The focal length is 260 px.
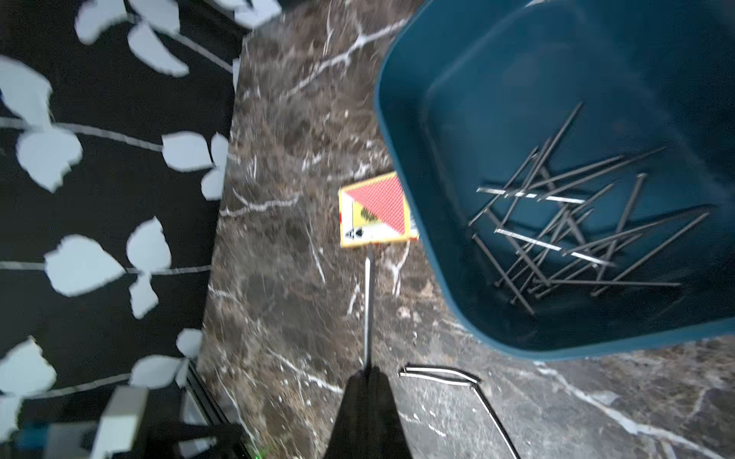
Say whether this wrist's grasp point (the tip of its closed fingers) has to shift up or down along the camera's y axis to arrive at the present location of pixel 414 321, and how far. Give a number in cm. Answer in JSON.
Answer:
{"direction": "down", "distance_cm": 3.1}

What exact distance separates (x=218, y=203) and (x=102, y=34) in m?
0.319

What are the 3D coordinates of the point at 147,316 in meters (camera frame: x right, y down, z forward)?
(-0.470, 0.163, 0.558)

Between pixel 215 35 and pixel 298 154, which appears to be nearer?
pixel 298 154

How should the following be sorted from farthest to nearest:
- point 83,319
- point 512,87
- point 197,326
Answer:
point 197,326 → point 83,319 → point 512,87

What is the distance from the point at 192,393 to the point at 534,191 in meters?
0.773

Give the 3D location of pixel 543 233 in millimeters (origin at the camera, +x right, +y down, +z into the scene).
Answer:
(133, -2, 191)

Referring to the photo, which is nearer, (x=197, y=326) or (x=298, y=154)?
(x=298, y=154)

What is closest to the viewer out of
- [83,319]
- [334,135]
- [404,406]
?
[404,406]

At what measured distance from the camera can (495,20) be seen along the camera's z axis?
213mm

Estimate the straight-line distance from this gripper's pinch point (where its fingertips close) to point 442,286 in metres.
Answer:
0.099

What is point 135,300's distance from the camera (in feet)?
1.765

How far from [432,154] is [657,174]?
5.96 inches

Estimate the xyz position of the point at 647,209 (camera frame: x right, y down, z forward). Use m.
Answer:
(0.178, -0.015, 0.161)

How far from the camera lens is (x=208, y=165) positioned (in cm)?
58.3

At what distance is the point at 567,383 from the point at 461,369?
0.077m

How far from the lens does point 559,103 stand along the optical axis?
0.193m

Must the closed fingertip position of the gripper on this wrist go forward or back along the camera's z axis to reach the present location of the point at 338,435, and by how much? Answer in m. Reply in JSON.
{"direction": "back", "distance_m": 0.030}

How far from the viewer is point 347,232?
299 mm

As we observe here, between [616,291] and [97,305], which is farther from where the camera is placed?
[97,305]

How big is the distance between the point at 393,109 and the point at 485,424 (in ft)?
0.867

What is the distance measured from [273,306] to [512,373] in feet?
1.122

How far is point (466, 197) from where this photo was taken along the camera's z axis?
0.230 meters

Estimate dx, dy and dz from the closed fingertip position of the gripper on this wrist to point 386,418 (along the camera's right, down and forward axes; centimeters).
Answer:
(0.6, -0.4, -2.5)

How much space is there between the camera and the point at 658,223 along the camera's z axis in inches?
6.20

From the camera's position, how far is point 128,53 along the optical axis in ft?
1.511

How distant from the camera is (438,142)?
0.249m
